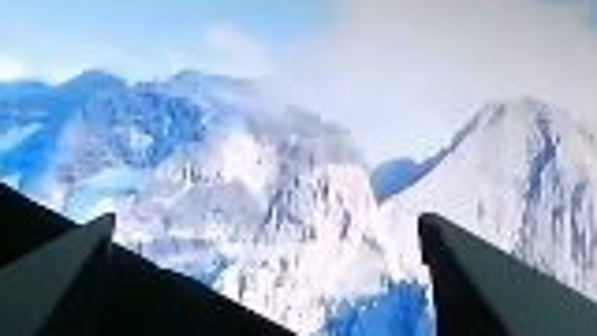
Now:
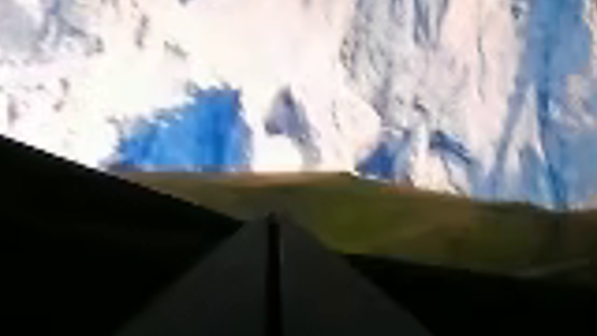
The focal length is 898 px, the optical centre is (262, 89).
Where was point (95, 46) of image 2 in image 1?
[308, 234]
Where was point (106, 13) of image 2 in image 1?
[317, 205]
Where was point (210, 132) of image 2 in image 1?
[401, 321]
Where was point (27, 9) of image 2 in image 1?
[255, 195]
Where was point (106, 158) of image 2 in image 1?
[315, 333]
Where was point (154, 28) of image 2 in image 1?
[356, 222]
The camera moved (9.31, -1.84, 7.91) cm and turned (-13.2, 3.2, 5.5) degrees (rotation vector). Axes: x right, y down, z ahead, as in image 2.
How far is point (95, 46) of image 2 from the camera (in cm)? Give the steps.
Match in image 1: (308, 234)
Lens distortion: small
Corrected for the turn = (308, 234) rotated by (13.2, -3.2, -5.5) degrees = (261, 23)
Disparity in x = 261 - 95 = 166 px
Pixels from centre = 261 - 262 = -1 px
Depth = (focal length * move right - pixels from centre * move ahead) / disparity = (898 * 9.31 - (-1) * 7.91) / 166 = (8360.38 - (-7.91)) / 166 = 8368.29 / 166 = 50.4 cm
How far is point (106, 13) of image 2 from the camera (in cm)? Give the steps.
Match in image 1: (317, 205)
Lens distortion: small
Corrected for the turn = (317, 205) rotated by (13.2, -3.2, -5.5) degrees = (267, -6)
Disparity in x = 267 - 106 = 161 px
Pixels from centre = 267 - 262 = 5 px
Depth = (focal length * move right - pixels from centre * move ahead) / disparity = (898 * 9.31 - 5 * 7.91) / 161 = (8360.38 - 39.55) / 161 = 8320.83 / 161 = 51.7 cm
